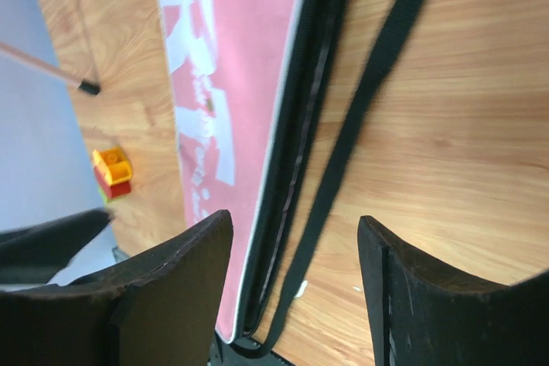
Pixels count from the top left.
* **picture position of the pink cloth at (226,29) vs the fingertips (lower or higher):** higher
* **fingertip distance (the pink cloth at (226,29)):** 169 millimeters
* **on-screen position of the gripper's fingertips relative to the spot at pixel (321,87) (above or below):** below
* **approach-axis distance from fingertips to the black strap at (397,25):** 101 millimeters
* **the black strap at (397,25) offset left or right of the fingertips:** 56 millimeters right
